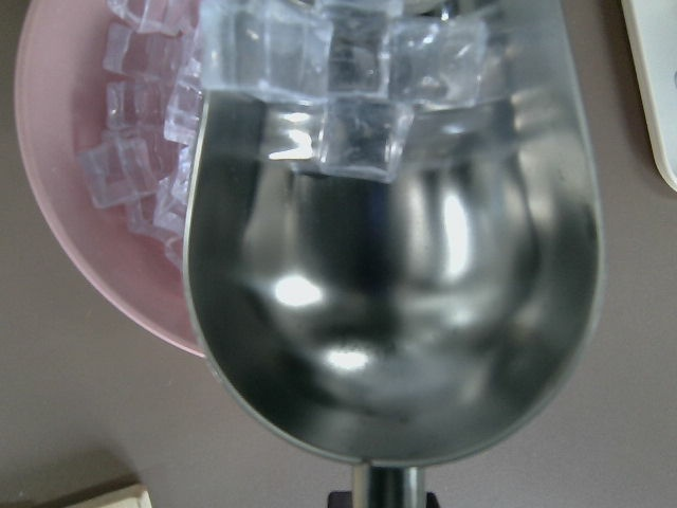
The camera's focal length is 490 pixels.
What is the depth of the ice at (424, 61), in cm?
13.8
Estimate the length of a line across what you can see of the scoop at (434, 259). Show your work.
Physical span ~ 10.6 cm
Opposite edges: (192, 311), (599, 224)
Span in the image = sqrt((599 - 192)**2 + (311 - 224)**2) = 416 px
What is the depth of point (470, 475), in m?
0.29
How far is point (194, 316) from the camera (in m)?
0.12
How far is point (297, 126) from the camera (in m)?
0.14
